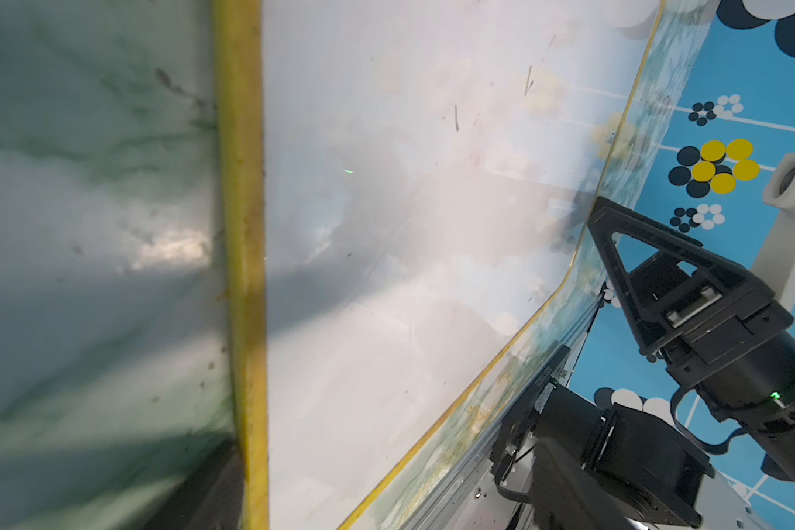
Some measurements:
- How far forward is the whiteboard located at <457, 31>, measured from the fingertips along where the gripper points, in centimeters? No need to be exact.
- 5 cm
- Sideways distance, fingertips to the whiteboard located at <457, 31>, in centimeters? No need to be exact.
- 2 cm to the right
